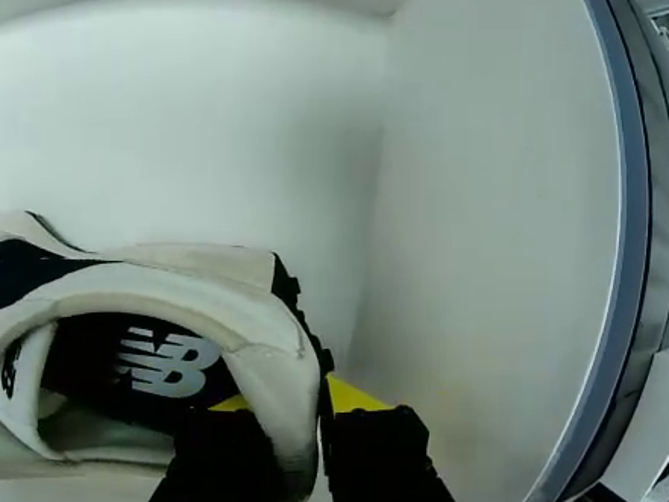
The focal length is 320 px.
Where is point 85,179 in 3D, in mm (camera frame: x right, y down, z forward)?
(-142, -43, 141)

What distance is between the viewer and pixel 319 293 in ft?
0.590

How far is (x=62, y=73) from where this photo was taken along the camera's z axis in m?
0.128

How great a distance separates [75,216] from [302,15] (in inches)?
7.40

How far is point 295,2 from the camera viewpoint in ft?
0.535

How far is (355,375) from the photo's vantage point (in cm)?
18.4

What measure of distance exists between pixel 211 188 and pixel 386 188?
0.097 m

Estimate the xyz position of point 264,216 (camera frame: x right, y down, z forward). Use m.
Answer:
(-0.037, -0.019, 0.169)

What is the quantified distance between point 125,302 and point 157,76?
0.147 m

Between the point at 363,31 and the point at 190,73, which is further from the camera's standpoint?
the point at 363,31

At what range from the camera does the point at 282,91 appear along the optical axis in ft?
0.547

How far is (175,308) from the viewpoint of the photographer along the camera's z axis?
3.04 inches

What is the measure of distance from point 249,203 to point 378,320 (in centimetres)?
9.4

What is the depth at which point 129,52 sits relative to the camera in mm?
140

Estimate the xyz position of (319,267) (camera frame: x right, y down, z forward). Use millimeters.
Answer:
(-8, 9, 179)

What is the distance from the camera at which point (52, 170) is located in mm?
133

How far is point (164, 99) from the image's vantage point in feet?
0.492

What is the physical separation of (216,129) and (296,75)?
58 millimetres

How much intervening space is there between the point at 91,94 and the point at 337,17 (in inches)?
6.50
